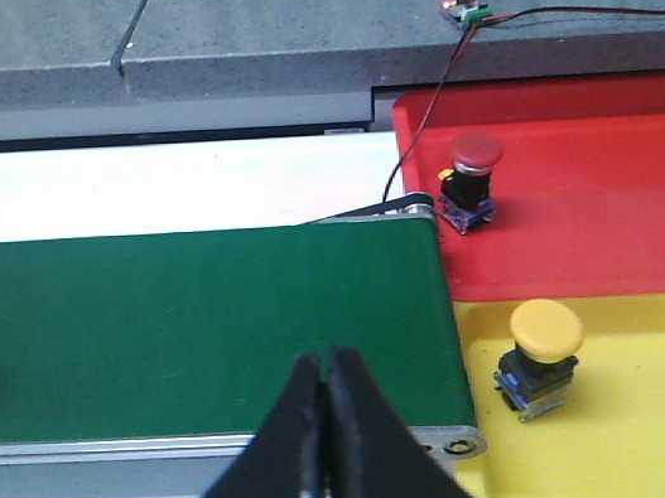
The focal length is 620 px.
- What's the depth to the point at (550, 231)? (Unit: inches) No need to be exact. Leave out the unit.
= 19
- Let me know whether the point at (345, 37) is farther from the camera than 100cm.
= no
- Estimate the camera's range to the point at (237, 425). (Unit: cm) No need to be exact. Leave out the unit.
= 33
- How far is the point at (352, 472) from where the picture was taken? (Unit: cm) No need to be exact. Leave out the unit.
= 8
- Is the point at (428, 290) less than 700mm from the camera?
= yes
